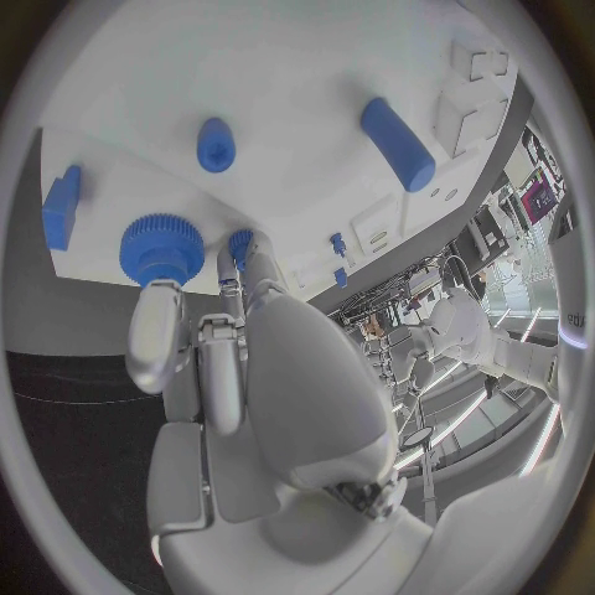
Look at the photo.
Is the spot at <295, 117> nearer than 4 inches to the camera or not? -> Yep
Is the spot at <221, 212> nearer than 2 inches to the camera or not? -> Nope
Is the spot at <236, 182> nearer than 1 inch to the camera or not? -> Nope
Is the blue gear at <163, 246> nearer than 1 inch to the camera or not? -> Nope
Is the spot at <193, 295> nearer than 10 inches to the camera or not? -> Yep
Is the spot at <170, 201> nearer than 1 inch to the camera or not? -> Nope
